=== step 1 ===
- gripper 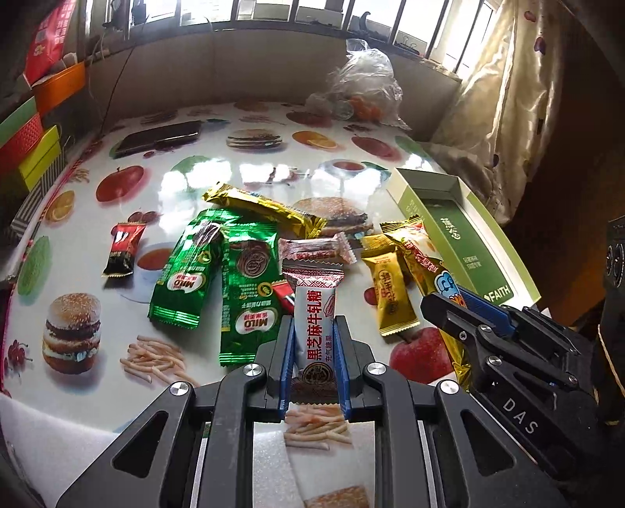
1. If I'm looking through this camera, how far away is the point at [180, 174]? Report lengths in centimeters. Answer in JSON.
{"value_cm": 27.2}
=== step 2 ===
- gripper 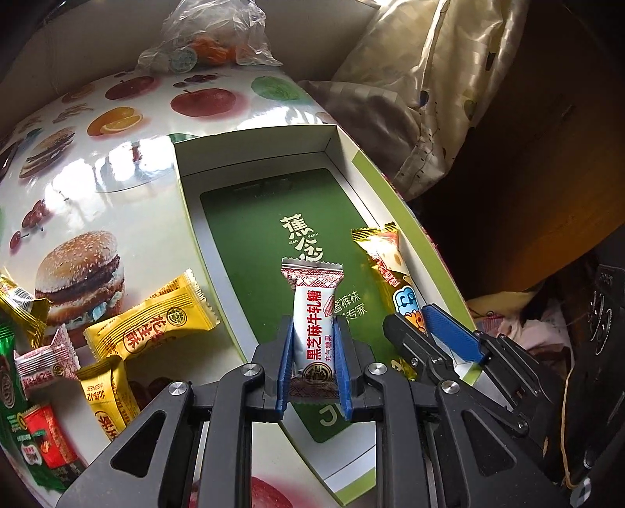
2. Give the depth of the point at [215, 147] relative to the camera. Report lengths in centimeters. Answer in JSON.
{"value_cm": 15.4}
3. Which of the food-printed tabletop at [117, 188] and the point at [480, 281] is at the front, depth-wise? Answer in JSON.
{"value": "food-printed tabletop at [117, 188]"}
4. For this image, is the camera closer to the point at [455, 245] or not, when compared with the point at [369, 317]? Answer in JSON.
{"value": false}
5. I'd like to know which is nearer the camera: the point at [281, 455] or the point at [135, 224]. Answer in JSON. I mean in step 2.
{"value": "point at [281, 455]"}
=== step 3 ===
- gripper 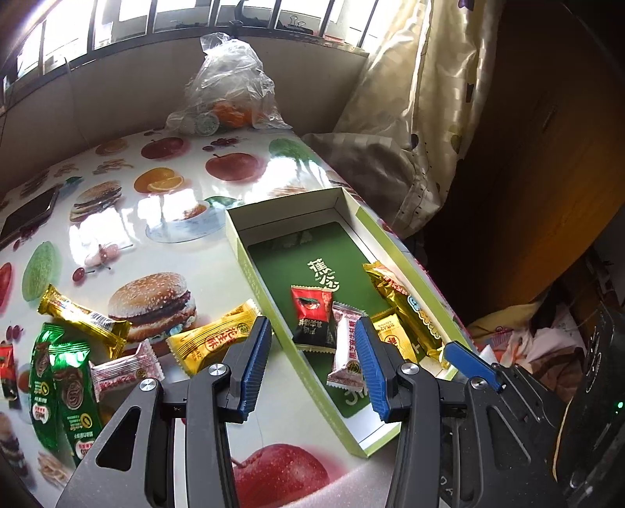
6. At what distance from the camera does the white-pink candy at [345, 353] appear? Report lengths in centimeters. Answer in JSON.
{"value_cm": 17.9}
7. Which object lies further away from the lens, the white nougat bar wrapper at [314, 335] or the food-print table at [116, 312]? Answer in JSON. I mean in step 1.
{"value": "food-print table"}
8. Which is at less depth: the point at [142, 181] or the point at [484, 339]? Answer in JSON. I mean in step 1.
{"value": "point at [484, 339]"}
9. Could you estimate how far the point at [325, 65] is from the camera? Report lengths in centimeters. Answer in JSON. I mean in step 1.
{"value_cm": 46.0}
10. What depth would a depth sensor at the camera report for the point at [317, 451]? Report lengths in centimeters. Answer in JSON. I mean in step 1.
{"value_cm": 13.3}
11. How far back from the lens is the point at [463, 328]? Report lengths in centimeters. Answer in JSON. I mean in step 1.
{"value_cm": 10.7}
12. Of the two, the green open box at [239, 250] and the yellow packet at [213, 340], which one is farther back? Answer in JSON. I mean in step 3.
{"value": "green open box"}
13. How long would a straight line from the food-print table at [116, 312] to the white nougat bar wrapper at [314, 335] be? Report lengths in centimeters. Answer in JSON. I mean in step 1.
{"value_cm": 18.1}
